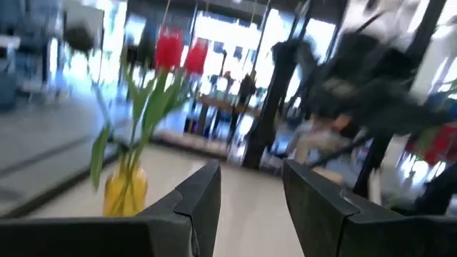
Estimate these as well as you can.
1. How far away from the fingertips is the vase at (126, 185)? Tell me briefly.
The vase at (126, 185) lies roughly 31.9 cm from the fingertips.
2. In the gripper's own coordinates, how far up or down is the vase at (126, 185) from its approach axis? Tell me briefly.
Move the gripper 15.2 cm down.
